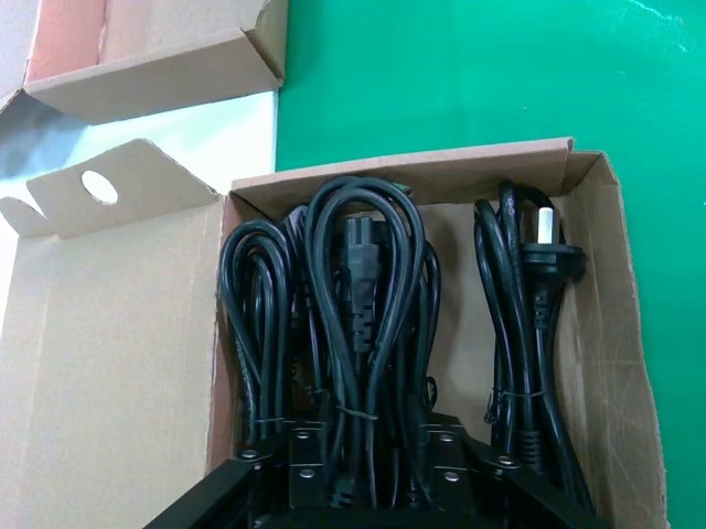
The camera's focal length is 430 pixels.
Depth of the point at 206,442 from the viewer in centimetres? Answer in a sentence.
The point at 206,442 sits 21.7 cm from the camera.
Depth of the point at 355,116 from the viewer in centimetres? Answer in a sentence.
Measured from the camera, the point at 355,116 is 27.5 cm away.
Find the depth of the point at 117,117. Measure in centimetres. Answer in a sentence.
The range from the camera to the point at 117,117 is 31.5 cm.
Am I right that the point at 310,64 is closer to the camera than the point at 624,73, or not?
no
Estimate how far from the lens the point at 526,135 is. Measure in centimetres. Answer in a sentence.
The range from the camera to the point at 526,135 is 24.6 cm.
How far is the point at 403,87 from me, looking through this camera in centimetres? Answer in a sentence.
Along the camera's viewing axis, the point at 403,87 is 27.1 cm out.
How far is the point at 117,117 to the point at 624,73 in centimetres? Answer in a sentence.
The segment joining the point at 117,117 and the point at 624,73 has a length of 33.3 cm.
